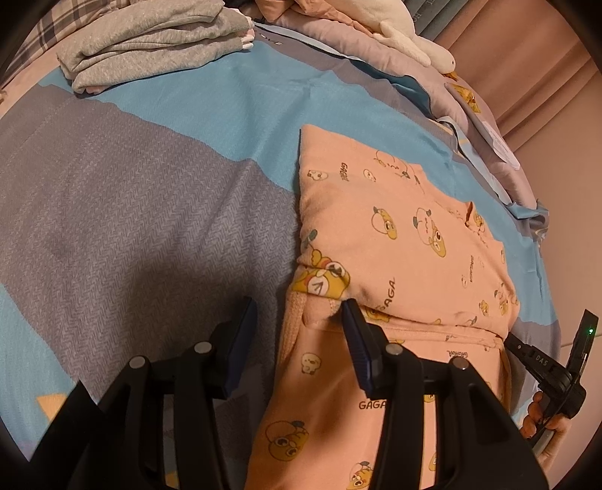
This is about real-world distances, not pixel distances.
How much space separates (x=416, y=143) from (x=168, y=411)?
36.2 centimetres

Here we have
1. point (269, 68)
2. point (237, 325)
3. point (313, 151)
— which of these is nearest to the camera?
point (237, 325)

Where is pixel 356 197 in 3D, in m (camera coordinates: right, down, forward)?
(0.034, -0.030, 0.138)

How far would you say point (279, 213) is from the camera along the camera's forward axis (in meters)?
0.14

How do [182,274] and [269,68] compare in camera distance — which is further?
[269,68]

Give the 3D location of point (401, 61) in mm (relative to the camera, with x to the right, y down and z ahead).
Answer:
(212, -392, 338)

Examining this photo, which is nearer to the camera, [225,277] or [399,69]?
[225,277]

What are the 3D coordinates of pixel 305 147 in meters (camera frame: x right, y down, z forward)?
(0.003, -0.074, 0.163)

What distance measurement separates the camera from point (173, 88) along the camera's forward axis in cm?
15.5

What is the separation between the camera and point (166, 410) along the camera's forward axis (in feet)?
0.24

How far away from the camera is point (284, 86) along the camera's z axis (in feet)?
0.64

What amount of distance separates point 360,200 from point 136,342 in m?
0.15

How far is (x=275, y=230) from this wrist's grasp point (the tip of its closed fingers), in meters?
0.05

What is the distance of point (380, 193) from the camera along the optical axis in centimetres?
16.5

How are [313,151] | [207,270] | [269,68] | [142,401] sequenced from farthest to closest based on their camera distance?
[269,68] > [313,151] > [207,270] > [142,401]

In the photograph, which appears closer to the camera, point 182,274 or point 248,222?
point 182,274

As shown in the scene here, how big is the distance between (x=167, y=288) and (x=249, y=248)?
0.163ft

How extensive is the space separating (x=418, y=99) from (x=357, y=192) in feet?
1.23

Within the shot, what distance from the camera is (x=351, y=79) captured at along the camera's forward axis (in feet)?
0.90

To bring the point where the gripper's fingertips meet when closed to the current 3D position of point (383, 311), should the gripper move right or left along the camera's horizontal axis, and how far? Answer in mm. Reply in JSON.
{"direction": "right", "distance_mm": 47}

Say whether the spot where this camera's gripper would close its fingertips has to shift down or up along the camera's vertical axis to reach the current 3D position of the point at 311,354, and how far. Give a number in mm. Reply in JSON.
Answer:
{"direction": "down", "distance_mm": 19}

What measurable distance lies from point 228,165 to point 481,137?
1.836 ft

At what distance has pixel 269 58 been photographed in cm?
22.9

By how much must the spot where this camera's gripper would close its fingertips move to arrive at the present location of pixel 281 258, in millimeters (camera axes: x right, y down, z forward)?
(-11, -28, 0)

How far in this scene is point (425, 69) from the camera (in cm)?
39.8

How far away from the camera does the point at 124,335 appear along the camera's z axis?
79 millimetres

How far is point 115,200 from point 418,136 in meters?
0.35
